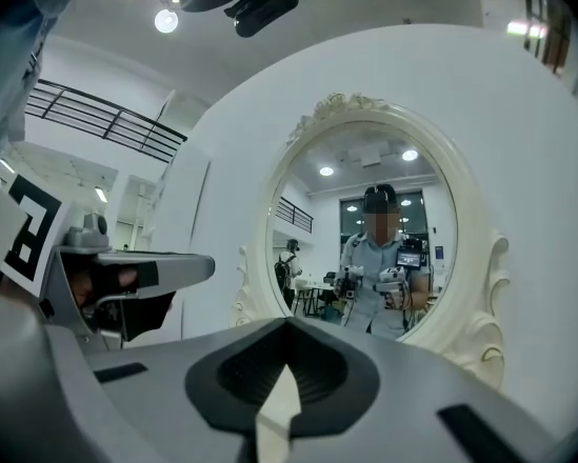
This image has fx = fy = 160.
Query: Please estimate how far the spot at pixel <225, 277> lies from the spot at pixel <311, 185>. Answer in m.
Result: 0.465 meters
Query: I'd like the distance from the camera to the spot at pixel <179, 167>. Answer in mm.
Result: 975 millimeters
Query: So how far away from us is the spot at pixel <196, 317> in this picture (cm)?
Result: 65.0 centimeters
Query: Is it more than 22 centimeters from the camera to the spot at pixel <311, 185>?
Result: Yep
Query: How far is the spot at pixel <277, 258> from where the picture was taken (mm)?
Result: 446 millimeters
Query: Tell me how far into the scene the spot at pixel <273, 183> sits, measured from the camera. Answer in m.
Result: 0.493 meters
